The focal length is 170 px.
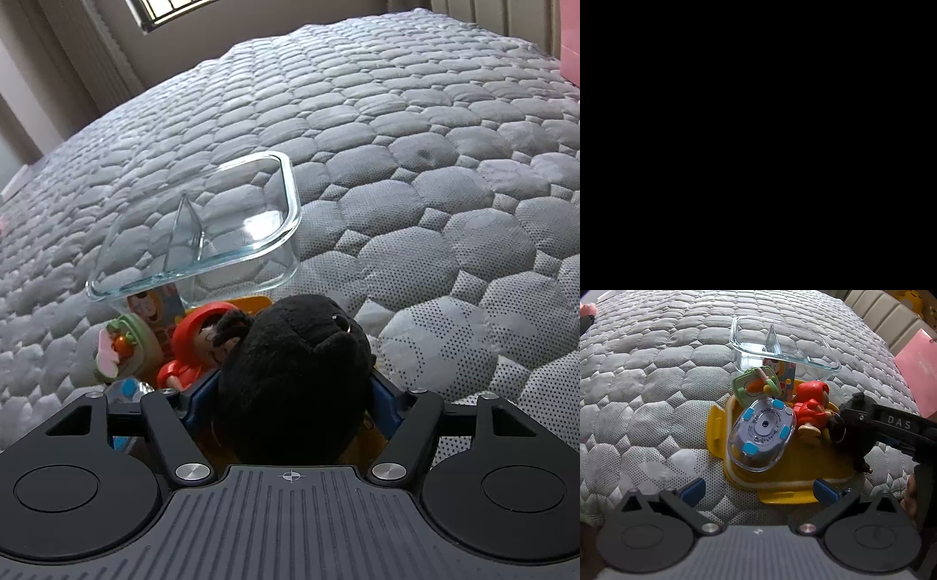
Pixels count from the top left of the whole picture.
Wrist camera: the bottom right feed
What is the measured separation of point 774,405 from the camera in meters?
0.183

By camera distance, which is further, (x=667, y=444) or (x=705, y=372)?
(x=705, y=372)

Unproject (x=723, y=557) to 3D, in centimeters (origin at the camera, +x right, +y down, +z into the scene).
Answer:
(-1.1, 3.8, 4.3)

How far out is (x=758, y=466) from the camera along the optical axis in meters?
0.159

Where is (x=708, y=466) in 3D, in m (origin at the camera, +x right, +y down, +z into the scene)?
(-0.055, 0.028, 0.176)

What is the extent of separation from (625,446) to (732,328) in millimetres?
230

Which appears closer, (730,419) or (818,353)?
(730,419)

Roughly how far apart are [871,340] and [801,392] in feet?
2.281

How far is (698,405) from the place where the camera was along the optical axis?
203 millimetres

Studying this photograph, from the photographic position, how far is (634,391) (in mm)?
192

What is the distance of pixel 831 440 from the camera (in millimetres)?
206

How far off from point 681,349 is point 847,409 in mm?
284

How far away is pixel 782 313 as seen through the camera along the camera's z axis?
400mm

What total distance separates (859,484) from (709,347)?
0.339 metres

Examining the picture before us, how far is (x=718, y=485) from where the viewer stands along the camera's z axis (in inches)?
6.85

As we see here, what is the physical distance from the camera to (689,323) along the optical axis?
0.285 metres

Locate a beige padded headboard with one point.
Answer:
(886, 319)

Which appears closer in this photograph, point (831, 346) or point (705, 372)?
point (705, 372)
